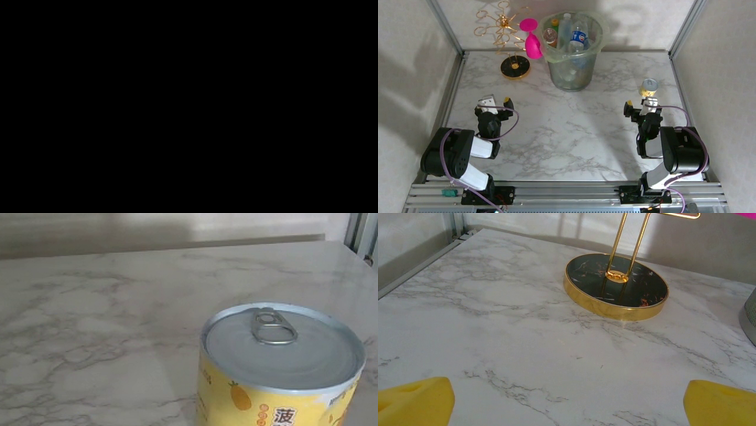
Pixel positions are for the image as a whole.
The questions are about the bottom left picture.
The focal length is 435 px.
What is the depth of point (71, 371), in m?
0.292
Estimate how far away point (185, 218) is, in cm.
46.6
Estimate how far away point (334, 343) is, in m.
0.204
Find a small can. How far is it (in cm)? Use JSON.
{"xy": [278, 399], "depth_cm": 17.8}
